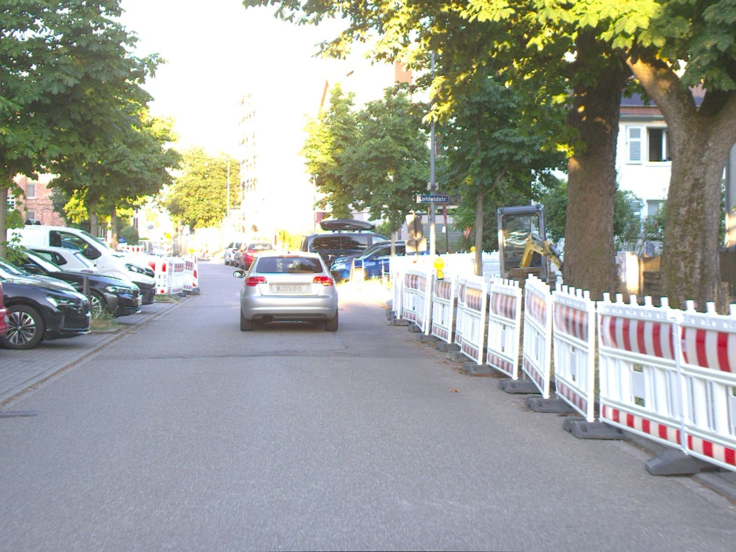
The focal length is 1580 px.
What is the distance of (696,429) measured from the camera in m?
10.8

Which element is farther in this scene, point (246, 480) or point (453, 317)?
point (453, 317)

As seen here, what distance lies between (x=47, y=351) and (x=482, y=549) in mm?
14747

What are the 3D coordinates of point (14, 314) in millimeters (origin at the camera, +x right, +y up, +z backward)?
(-4691, -503, -20936)

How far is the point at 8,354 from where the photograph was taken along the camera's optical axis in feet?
68.5

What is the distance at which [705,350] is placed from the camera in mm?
10384

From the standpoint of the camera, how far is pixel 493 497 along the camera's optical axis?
952cm

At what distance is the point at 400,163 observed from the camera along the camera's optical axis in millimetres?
57324

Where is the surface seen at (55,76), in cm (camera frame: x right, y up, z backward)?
(-544, 345, -2752)

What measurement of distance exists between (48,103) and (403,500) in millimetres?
21463

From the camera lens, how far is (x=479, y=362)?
20.5 meters

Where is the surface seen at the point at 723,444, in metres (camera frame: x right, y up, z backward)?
(2.32, -1.09, -10.29)

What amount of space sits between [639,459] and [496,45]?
47.6 feet

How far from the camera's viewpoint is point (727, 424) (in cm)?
999

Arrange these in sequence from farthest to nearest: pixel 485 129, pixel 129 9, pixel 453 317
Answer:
pixel 485 129
pixel 129 9
pixel 453 317

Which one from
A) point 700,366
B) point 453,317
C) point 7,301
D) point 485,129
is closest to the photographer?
point 700,366

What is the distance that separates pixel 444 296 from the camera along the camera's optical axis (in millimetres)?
25407

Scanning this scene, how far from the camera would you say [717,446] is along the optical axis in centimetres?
1032

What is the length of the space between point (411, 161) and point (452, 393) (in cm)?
4146

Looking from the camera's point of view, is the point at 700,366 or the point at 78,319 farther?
the point at 78,319

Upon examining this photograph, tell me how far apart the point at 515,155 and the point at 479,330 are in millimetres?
18810

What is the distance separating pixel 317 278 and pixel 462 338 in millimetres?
4485

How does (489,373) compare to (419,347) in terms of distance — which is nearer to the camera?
(489,373)
